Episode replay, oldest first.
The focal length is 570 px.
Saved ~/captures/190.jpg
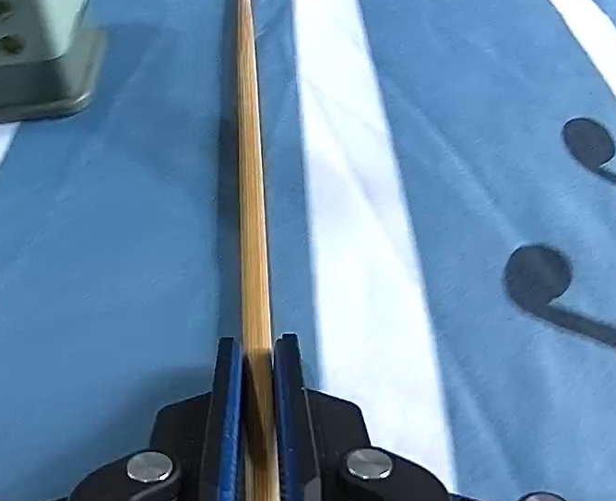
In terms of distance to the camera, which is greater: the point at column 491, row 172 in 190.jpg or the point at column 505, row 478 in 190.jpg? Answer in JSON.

{"estimate": "point at column 491, row 172 in 190.jpg"}

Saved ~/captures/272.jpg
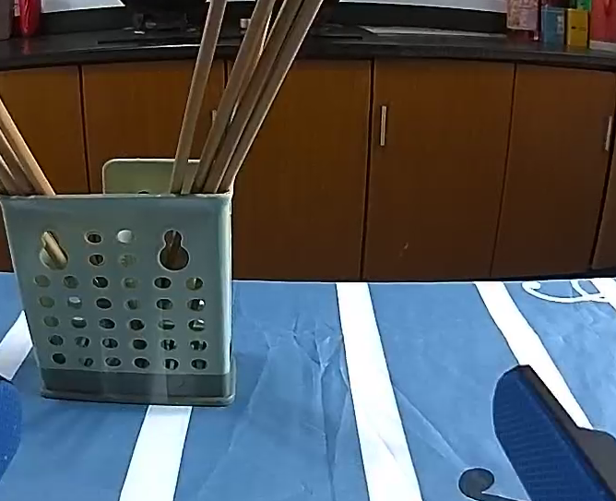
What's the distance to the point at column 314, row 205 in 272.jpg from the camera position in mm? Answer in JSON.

{"estimate_mm": 1579}

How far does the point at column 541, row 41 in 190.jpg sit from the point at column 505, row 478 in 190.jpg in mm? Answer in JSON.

{"estimate_mm": 192}

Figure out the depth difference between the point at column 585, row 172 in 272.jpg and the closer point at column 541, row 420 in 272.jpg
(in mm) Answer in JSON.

{"estimate_mm": 1535}

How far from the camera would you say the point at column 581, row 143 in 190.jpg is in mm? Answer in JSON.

{"estimate_mm": 188}

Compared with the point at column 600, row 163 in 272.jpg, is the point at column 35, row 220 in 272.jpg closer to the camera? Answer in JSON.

{"estimate": true}

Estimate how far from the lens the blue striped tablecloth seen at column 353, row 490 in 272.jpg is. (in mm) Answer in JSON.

{"estimate_mm": 296}

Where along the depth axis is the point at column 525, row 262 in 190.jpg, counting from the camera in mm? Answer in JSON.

{"estimate_mm": 156}

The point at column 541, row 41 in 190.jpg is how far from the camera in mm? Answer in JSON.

{"estimate_mm": 229}

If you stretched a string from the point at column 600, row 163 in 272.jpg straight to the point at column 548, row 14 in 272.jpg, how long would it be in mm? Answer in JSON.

{"estimate_mm": 612}

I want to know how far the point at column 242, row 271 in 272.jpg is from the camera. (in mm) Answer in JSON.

{"estimate_mm": 1636}

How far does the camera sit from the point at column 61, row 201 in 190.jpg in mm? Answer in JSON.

{"estimate_mm": 165}

